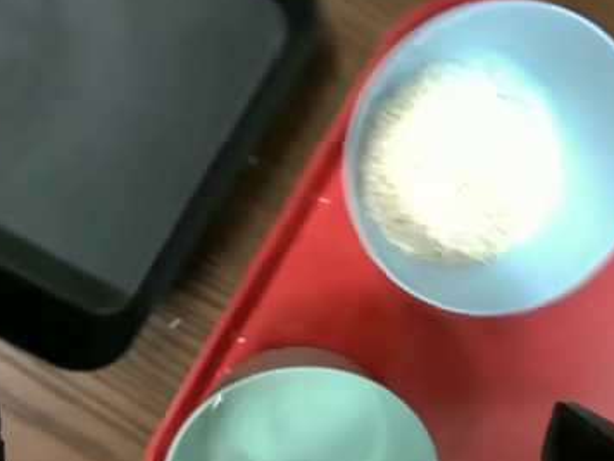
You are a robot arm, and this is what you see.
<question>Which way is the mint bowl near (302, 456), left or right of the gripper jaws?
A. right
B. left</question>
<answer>A</answer>
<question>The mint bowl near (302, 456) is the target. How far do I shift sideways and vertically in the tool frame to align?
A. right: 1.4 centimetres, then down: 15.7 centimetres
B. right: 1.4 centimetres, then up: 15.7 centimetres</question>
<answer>A</answer>
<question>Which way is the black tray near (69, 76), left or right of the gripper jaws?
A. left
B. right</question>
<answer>A</answer>
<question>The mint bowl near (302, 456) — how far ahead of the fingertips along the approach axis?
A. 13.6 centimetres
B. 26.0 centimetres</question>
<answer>A</answer>
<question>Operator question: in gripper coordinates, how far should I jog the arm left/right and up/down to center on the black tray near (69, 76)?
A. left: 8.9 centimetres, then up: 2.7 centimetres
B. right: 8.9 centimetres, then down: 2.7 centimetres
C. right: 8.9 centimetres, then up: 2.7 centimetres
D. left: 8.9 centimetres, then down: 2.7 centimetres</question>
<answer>A</answer>
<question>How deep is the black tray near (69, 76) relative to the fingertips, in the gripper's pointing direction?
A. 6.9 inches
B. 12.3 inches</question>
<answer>A</answer>
